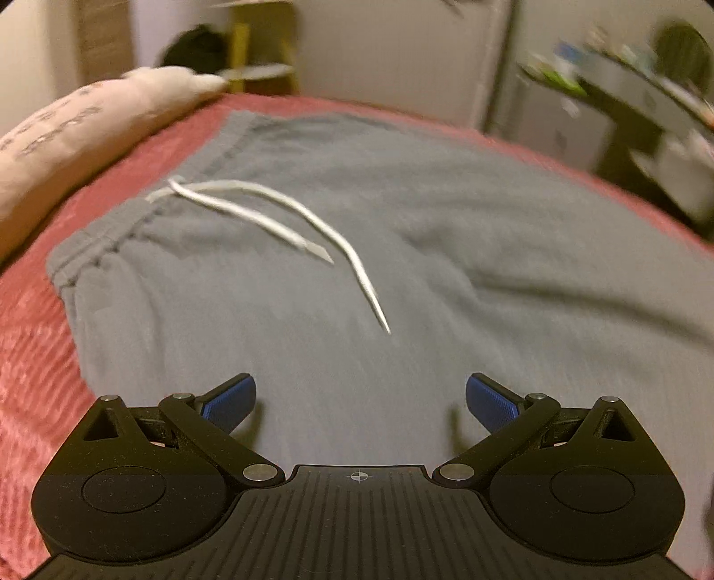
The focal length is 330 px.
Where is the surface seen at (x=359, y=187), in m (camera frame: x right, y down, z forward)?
(0.001, -0.106, 0.304)

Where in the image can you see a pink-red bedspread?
(31,357)

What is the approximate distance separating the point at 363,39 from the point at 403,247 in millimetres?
1828

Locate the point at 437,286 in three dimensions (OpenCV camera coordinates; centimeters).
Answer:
(5.8, -1.0, 24.5)

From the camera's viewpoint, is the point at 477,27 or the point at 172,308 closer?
the point at 172,308

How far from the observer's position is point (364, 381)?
0.189m

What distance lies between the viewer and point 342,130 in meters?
0.384

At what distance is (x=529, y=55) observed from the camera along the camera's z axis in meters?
1.148

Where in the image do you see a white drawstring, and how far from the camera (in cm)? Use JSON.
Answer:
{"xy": [307, 215], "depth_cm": 26.7}

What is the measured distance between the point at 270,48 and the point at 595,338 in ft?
7.150

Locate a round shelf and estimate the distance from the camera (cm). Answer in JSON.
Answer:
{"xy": [255, 70], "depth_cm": 150.8}

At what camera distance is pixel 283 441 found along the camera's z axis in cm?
15.9

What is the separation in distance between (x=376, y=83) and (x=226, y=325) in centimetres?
189.6

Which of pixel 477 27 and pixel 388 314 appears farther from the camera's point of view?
pixel 477 27

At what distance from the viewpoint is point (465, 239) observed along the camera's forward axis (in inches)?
10.87

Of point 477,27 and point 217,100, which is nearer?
point 217,100

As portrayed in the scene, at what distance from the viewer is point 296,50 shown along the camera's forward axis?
1565 millimetres

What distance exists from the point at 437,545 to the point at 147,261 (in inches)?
9.93

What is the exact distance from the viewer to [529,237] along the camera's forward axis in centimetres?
27.9

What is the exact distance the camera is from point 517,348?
0.704 ft
